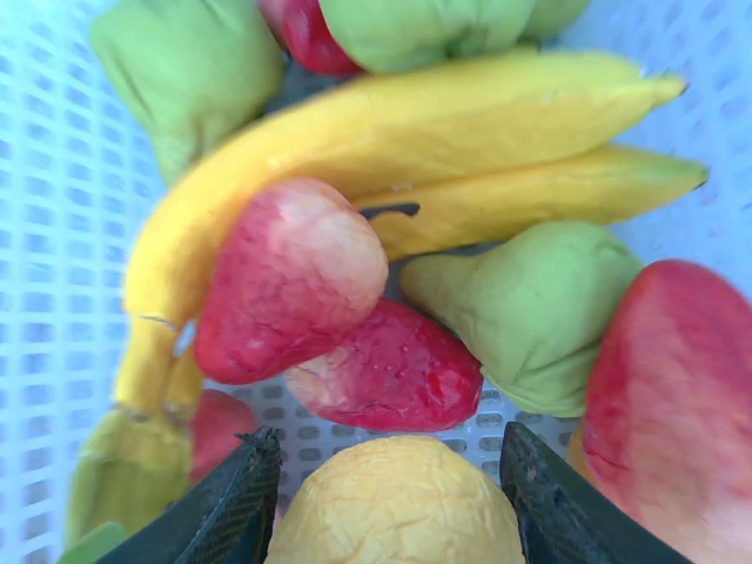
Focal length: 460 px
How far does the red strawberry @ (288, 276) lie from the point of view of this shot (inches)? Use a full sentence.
The estimated depth of the red strawberry @ (288, 276) from the camera is 4.9 inches.

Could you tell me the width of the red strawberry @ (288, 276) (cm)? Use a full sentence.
The estimated width of the red strawberry @ (288, 276) is 4.5 centimeters.

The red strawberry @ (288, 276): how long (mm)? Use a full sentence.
The overall length of the red strawberry @ (288, 276) works out to 69 millimeters.

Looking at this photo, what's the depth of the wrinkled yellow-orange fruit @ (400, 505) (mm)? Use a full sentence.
The z-distance from the camera to the wrinkled yellow-orange fruit @ (400, 505) is 72 millimeters.

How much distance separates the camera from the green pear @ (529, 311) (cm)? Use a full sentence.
Along the camera's viewing axis, the green pear @ (529, 311) is 13.2 centimeters out.

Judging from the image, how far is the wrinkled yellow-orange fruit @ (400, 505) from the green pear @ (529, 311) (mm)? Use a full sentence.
The direct distance between the wrinkled yellow-orange fruit @ (400, 505) and the green pear @ (529, 311) works out to 77 millimeters.

